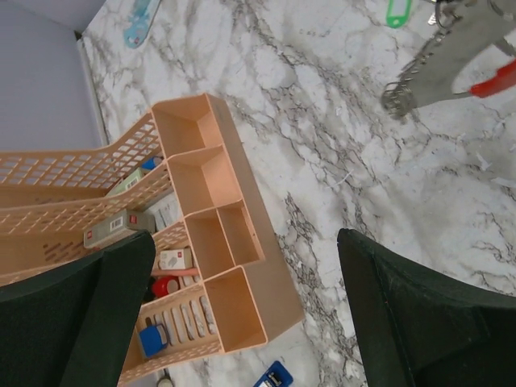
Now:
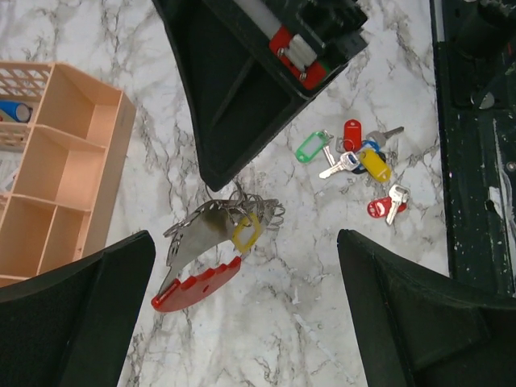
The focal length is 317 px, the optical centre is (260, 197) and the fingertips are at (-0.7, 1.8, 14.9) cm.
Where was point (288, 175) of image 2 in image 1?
[392, 50]
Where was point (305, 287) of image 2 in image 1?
[487, 145]
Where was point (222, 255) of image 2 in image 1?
[375, 169]
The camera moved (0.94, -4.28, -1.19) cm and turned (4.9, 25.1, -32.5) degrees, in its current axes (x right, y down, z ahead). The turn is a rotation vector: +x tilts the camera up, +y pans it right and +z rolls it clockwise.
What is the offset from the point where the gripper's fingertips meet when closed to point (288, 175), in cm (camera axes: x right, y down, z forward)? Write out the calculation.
In image 1: (392, 50)
Lens distortion: small
Without the rotation = (392, 50) rotated by (-4.9, -25.1, 32.5) degrees = (294, 140)
Parallax in y = 140 - 175 = -35 px
Pixels from centre = 140 - 197 = -57 px
Depth = (focal length * move down - pixels from centre * move ahead) / parallax = (317 * (-4.28) - (-57) * (-1.19)) / (-35) = (-1356.76 - 67.83) / (-35) = -1424.59 / (-35) = 40.7 cm
Right of the camera = (x - centre x) * depth / focal length = (288 - 260) * 40.7 / 317 = 3.6 cm
Down from the camera = (y - centre y) * depth / focal length = (175 - 197) * 40.7 / 317 = -2.8 cm
From the fingertips = (right, down, depth) - fingertips = (3.6, -2.8, 40.7) - (-0.7, 1.8, 14.9) = (4.3, -4.6, 25.8) cm
If I closed now, would that point be between the fingertips? no
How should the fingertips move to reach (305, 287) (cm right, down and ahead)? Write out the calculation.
In image 1: (487, 145)
Lens distortion: small
Without the rotation = (487, 145) rotated by (-4.9, -25.1, 32.5) degrees = (312, 251)
Parallax in y = 251 - 287 = -36 px
Pixels from centre = 251 - 197 = 54 px
Depth = (focal length * move down - pixels from centre * move ahead) / parallax = (317 * (-4.28) - 54 * (-1.19)) / (-36) = (-1356.76 - (-64.26)) / (-36) = -1292.5 / (-36) = 35.9 cm
Right of the camera = (x - centre x) * depth / focal length = (305 - 260) * 35.9 / 317 = 5.1 cm
Down from the camera = (y - centre y) * depth / focal length = (287 - 197) * 35.9 / 317 = 10.2 cm
From the fingertips = (right, down, depth) - fingertips = (5.1, 10.2, 35.9) - (-0.7, 1.8, 14.9) = (5.8, 8.4, 21.0) cm
If I closed now, would that point be between the fingertips? no
